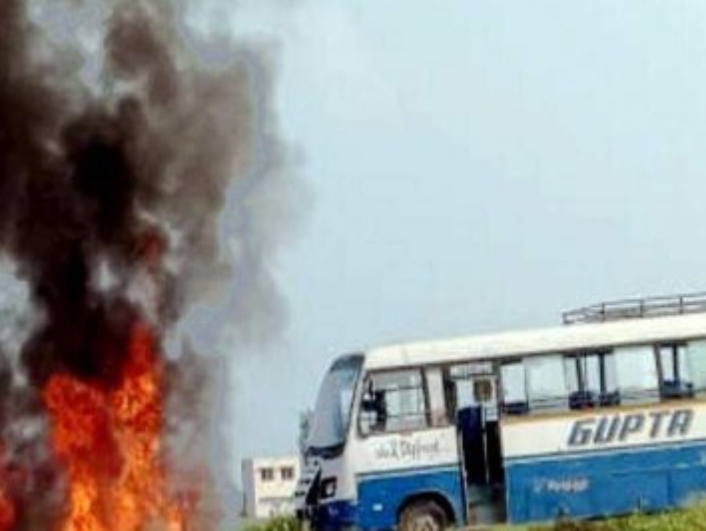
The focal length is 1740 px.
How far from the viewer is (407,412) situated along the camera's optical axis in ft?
76.1

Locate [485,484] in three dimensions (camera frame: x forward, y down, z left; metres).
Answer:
(23.15, 2.92, -1.77)

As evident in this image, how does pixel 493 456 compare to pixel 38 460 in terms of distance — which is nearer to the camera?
pixel 38 460

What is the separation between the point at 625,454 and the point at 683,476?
31.7 inches

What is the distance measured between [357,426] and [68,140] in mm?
6978

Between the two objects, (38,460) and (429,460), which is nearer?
(38,460)

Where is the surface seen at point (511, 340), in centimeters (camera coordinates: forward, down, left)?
(2322, 100, -212)

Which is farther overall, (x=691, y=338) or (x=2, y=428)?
(x=691, y=338)

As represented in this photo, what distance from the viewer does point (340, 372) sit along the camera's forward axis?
23.9m

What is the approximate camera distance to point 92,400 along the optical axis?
1708cm

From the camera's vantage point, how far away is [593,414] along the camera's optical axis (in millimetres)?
22985

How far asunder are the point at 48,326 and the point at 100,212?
4.19 ft

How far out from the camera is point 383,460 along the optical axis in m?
23.0

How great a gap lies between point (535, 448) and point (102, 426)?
7694 millimetres

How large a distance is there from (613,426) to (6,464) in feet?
29.9

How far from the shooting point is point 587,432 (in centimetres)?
2293

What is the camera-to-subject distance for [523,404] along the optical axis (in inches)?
907

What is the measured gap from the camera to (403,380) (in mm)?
23292

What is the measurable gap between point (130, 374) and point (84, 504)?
5.10 ft

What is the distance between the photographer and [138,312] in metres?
17.5

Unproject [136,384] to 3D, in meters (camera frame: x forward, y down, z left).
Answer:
(17.26, 1.18, 2.16)
